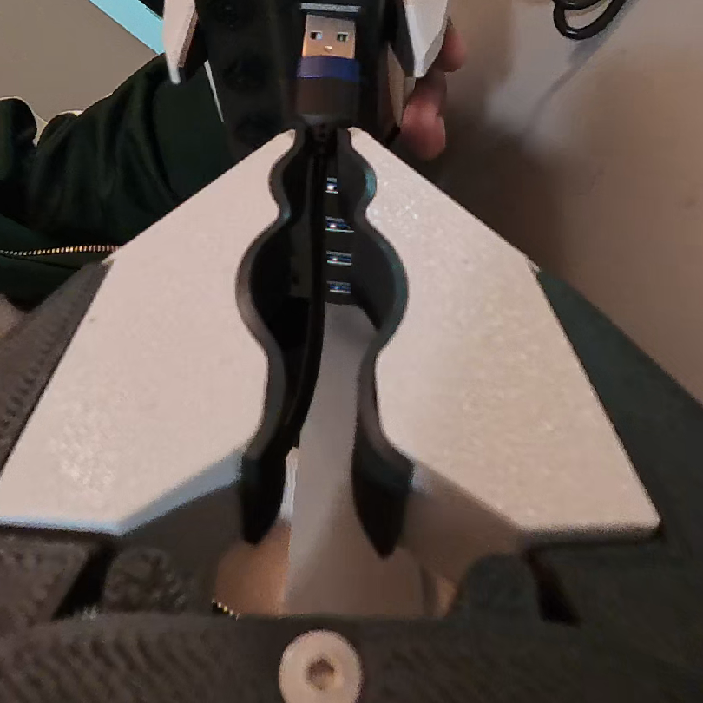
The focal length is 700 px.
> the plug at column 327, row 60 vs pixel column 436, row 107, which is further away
pixel column 436, row 107
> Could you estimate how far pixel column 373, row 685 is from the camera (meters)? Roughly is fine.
0.06 meters
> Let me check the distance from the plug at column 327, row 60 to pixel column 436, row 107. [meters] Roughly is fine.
0.08 meters
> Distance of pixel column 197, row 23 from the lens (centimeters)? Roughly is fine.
16 centimeters
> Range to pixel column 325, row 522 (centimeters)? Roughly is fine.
25 centimeters
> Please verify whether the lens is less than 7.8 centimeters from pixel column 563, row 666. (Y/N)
Y
